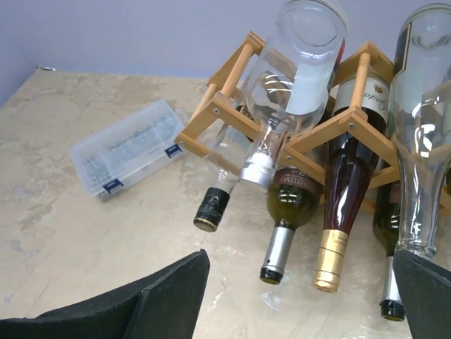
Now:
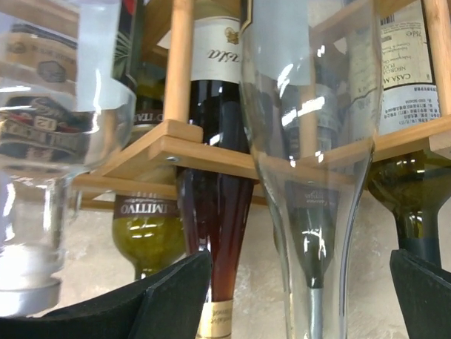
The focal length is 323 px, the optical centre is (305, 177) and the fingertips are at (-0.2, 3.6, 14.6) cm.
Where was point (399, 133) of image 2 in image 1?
out of view
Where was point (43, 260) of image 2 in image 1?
[271, 164]
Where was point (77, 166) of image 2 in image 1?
[293, 129]
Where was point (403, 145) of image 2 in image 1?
out of view
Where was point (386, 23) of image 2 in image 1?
out of view
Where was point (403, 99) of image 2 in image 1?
out of view
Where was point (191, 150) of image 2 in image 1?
[363, 123]
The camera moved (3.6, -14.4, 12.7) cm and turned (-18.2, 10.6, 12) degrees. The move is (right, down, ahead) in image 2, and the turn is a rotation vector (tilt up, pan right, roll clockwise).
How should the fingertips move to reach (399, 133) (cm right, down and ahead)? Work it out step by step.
Match in image 1: out of view, so can't triangulate
Estimated depth ≈ 18.5 cm
Right of the camera = (x − centre x) × depth ÷ focal length = (399 − 305) × 18.5 ÷ 323 = 5.4 cm
Down from the camera = (y − centre y) × depth ÷ focal length = (133 − 177) × 18.5 ÷ 323 = -2.5 cm
Offset = (right, down, depth) − fingertips = (5.4, -2.5, 18.5) − (-0.2, 3.6, 14.6) = (5.6, -6.1, 3.9) cm
Between the fingers? no
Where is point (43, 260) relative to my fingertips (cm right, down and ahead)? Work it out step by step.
Match in image 1: (271, 164)
Lens distortion: small
Without the rotation = (271, 164) rotated by (18.2, -10.6, -12) degrees = (191, 69)
Disparity in y = 69 − 260 = -191 px
Pixels from centre = 69 − 177 = -108 px
Depth = (focal length × move down − pixels from centre × move ahead) ÷ disparity = (323 × (-14.4) − (-108) × 12.7) ÷ (-191) = (-4651.2 − (-1371.6)) ÷ (-191) = -3279.6 ÷ (-191) = 17.2 cm
Right of the camera ≈ -14.2 cm
Down from the camera ≈ 4.5 cm
Offset = (right, down, depth) − fingertips = (-14.2, 4.5, 17.2) − (-0.2, 3.6, 14.6) = (-14.0, 0.9, 2.6) cm
Between the fingers? no
